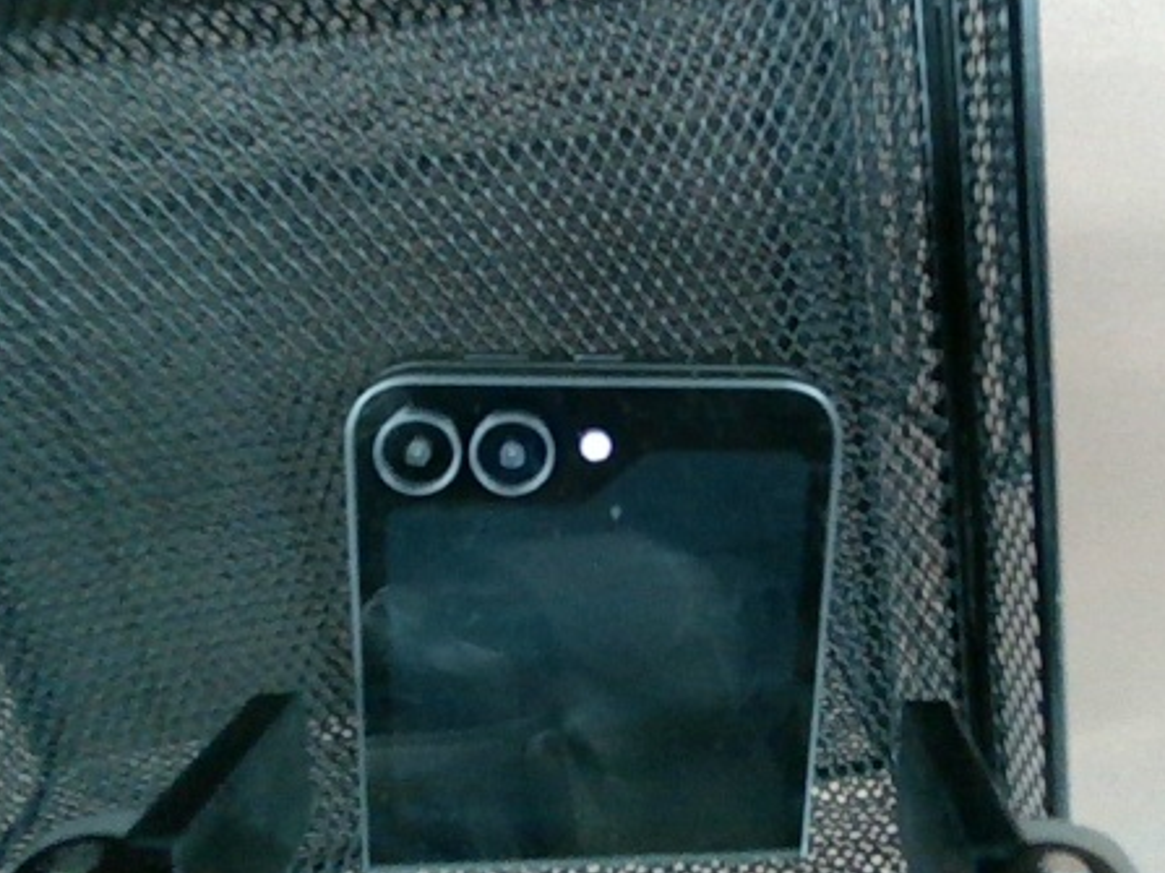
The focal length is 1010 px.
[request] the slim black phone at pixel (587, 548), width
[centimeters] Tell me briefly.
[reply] Around 7.2 centimeters across.
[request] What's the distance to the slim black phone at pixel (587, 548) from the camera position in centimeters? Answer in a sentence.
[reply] The camera is 15.1 centimeters from the slim black phone at pixel (587, 548).
